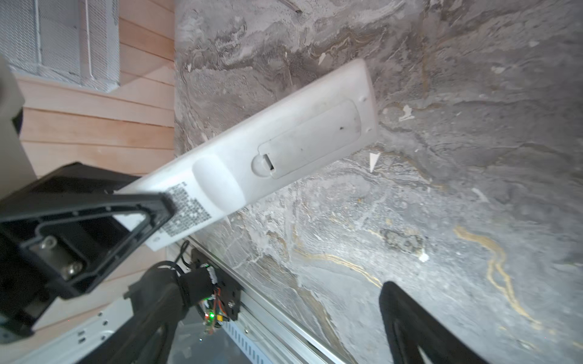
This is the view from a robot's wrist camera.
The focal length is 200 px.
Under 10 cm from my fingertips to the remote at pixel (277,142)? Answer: yes
